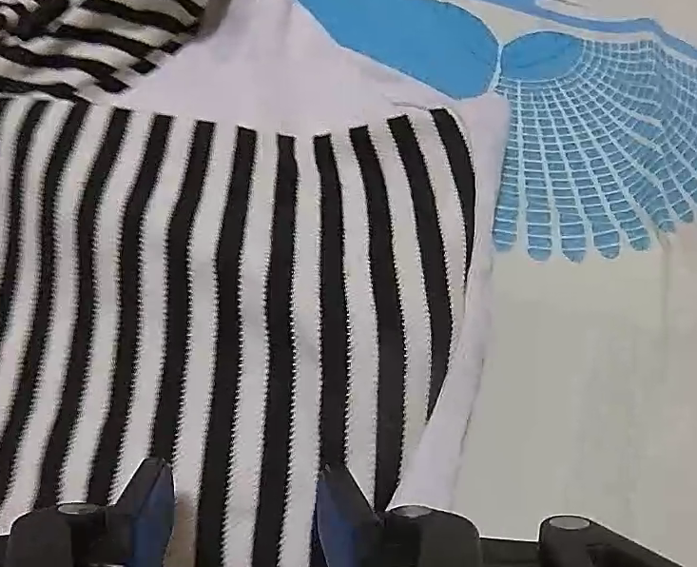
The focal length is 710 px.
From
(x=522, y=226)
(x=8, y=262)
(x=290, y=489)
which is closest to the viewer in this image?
(x=290, y=489)

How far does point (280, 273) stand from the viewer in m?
0.231

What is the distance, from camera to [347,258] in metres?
0.237

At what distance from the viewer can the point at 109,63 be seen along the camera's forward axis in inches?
10.88

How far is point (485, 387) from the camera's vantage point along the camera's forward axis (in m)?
0.230

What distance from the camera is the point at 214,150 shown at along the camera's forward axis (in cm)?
25.6

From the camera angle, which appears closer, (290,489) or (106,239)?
(290,489)

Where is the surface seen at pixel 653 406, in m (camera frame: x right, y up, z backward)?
(0.109, -0.042, -0.234)

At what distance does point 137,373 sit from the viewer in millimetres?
214

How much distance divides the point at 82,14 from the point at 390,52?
0.139 m

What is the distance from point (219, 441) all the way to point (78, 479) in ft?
0.144

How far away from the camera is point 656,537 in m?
0.209

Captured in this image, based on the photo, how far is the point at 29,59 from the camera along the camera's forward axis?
0.273 meters

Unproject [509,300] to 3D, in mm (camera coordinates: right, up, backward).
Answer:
(57, -6, -249)

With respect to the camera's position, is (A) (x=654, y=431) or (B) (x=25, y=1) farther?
(B) (x=25, y=1)

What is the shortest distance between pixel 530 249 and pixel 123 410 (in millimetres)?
156

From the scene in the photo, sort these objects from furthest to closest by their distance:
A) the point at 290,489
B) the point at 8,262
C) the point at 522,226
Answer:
the point at 522,226 > the point at 8,262 > the point at 290,489

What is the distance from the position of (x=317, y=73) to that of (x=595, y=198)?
12.6 centimetres

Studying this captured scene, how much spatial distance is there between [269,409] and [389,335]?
0.045m

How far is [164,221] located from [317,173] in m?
0.058

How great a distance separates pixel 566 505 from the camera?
21.2 centimetres

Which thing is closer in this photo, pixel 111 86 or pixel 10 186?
pixel 10 186

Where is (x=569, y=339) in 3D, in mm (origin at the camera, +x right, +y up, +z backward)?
(79, -19, -244)
